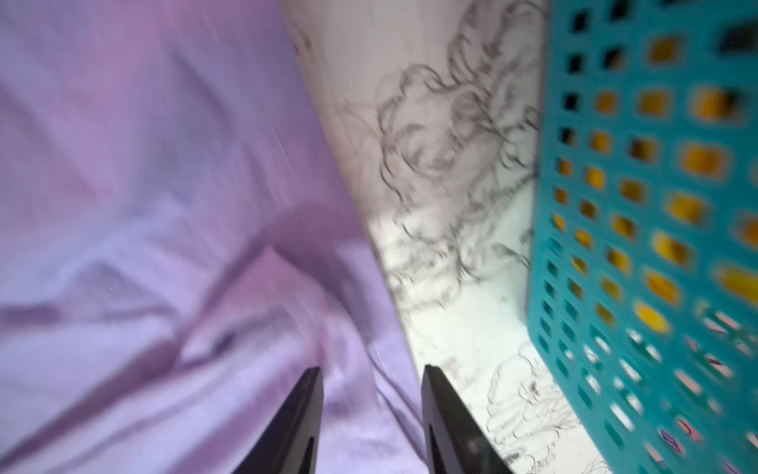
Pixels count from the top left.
left/right shift for the lavender cloth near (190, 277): Left 2.6 inches.
forward gap from the jaw tips along the tool axis to the lavender cloth: 0.6 inches.
the teal basket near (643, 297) from gripper fingertips: 3.4 inches.
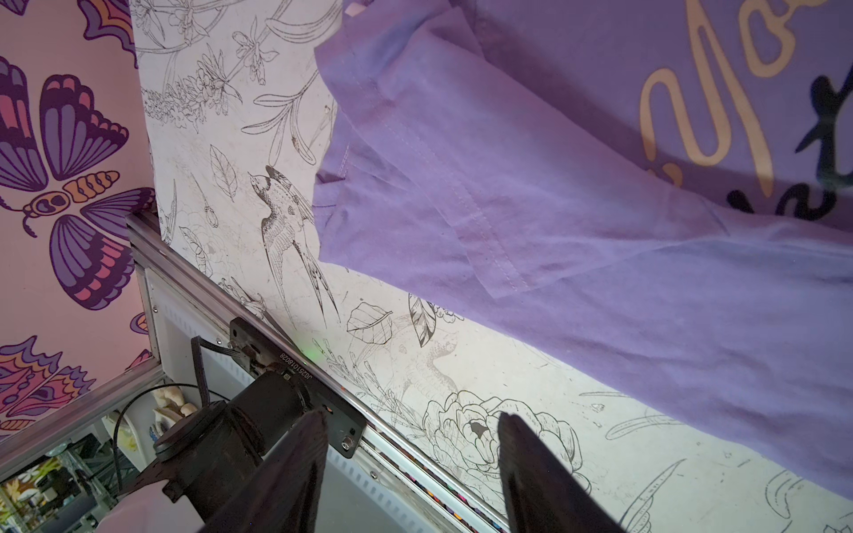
left/right shift for the lavender cloth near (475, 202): Right 1.5 inches.
forward gap from the jaw tips along the tool axis to the lavender cloth: 4.5 inches.
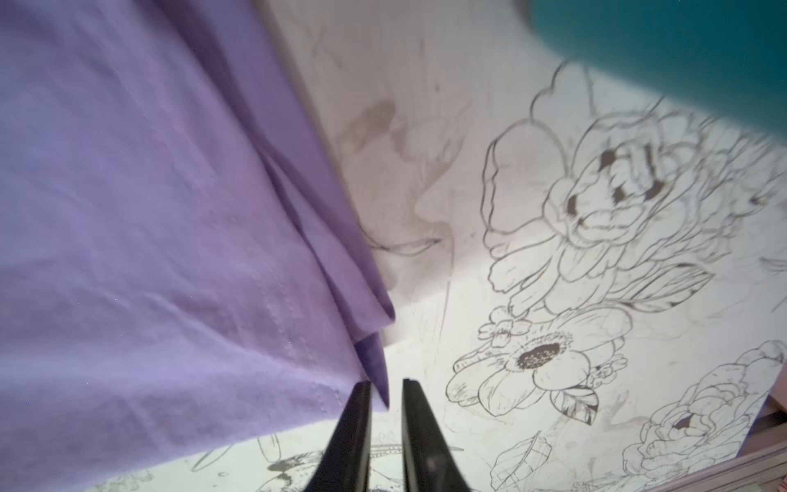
left/right shift for the lavender cloth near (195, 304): Left 2.4 inches.
forward gap from the jaw tips along the tool axis to the lavender cloth: 0.2 inches.
